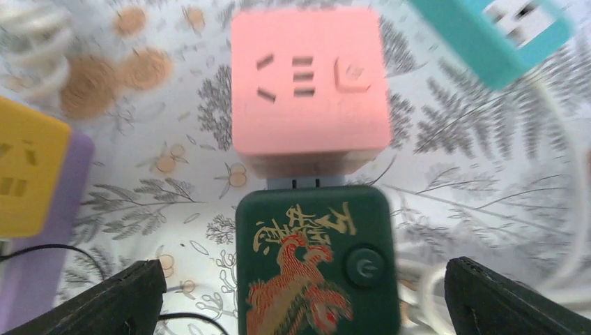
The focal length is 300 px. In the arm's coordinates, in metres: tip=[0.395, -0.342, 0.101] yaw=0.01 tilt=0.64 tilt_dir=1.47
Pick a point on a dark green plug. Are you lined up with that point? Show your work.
Dark green plug: pixel (313, 258)
Going straight down, the gripper lands at: (301, 272)
Offset right in the picture ≈ 0.004 m
Offset up in the picture ≈ 0.005 m
Picture right, in the arm's axes = (cos(yaw), sin(yaw)) = (cos(0.01), sin(0.01)) = (1.000, 0.010)
Picture up, in the arm's axes = (-sin(yaw), cos(yaw)) = (-0.010, 1.000)
Move = offset right × picture right + offset up × picture up = 0.004 × (1.000, 0.010) + 0.005 × (-0.010, 1.000) = (0.004, 0.005) m
Target = tip + move = (0.395, -0.342) + (0.004, 0.005) = (0.399, -0.337) m
Distance to move = √(0.004² + 0.005²) = 0.006 m
Lined up (within 0.02 m)? 0.006 < 0.02, so yes
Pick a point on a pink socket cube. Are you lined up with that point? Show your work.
Pink socket cube: pixel (306, 77)
Going straight down, the gripper lands at: (301, 272)
Offset right in the picture ≈ 0.003 m
Offset up in the picture ≈ 0.071 m
Picture right, in the arm's axes = (cos(yaw), sin(yaw)) = (cos(0.01), sin(0.01)) = (1.000, 0.010)
Picture up, in the arm's axes = (-sin(yaw), cos(yaw)) = (-0.010, 1.000)
Move = offset right × picture right + offset up × picture up = 0.003 × (1.000, 0.010) + 0.071 × (-0.010, 1.000) = (0.002, 0.071) m
Target = tip + move = (0.395, -0.342) + (0.002, 0.071) = (0.397, -0.271) m
Distance to move = √(0.002² + 0.071²) = 0.071 m
Lined up (within 0.02 m)? 0.071 ≥ 0.02, so no
